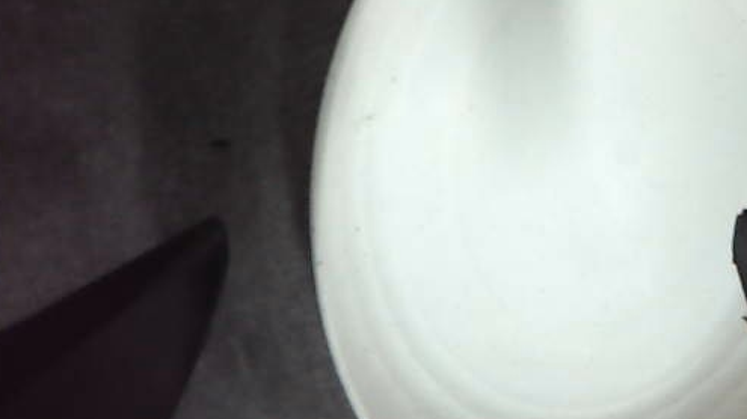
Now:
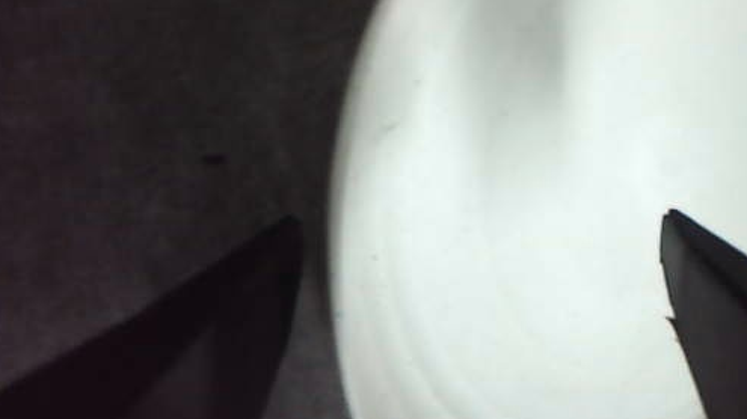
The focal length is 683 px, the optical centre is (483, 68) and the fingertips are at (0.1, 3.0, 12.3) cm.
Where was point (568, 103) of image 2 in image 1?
[535, 98]
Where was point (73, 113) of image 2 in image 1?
[104, 102]
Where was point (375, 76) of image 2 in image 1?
[355, 72]
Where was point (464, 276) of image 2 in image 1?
[437, 251]
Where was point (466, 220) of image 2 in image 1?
[439, 201]
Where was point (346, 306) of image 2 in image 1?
[331, 273]
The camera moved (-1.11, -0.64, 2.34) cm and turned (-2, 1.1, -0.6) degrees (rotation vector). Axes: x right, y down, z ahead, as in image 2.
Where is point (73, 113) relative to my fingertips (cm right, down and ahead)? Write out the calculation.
In image 1: (104, 102)
Lens distortion: small
Without the rotation = (104, 102) rotated by (2, -1.1, 0.6) degrees = (87, 74)
Disparity in y = 74 - 113 = -39 px
Pixels from centre = 74 - 68 = 6 px
Depth = (focal length * move down - pixels from centre * move ahead) / disparity = (683 * (-0.64) - 6 * 2.34) / (-39) = (-437.12 - 14.04) / (-39) = -451.16 / (-39) = 11.6 cm
Right of the camera = (x - centre x) * depth / focal length = (73 - 483) * 11.6 / 683 = -7.0 cm
Down from the camera = (y - centre y) * depth / focal length = (113 - 68) * 11.6 / 683 = 0.8 cm
Offset = (right, down, depth) - fingertips = (-7.0, 0.8, 11.6) - (0.1, 3.0, 12.3) = (-7.1, -2.2, -0.7) cm
Is that point where the fingertips would close? no
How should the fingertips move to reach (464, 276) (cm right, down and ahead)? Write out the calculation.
In image 1: (437, 251)
Lens distortion: small
Without the rotation = (437, 251) rotated by (2, -1.1, 0.6) degrees = (422, 225)
Disparity in y = 225 - 276 = -51 px
Pixels from centre = 225 - 68 = 157 px
Depth = (focal length * move down - pixels from centre * move ahead) / disparity = (683 * (-0.64) - 157 * 2.34) / (-51) = (-437.12 - 367.38) / (-51) = -804.5 / (-51) = 15.8 cm
Right of the camera = (x - centre x) * depth / focal length = (464 - 483) * 15.8 / 683 = -0.4 cm
Down from the camera = (y - centre y) * depth / focal length = (276 - 68) * 15.8 / 683 = 4.8 cm
Offset = (right, down, depth) - fingertips = (-0.4, 4.8, 15.8) - (0.1, 3.0, 12.3) = (-0.5, 1.8, 3.5) cm
Is that point where the fingertips would close? no
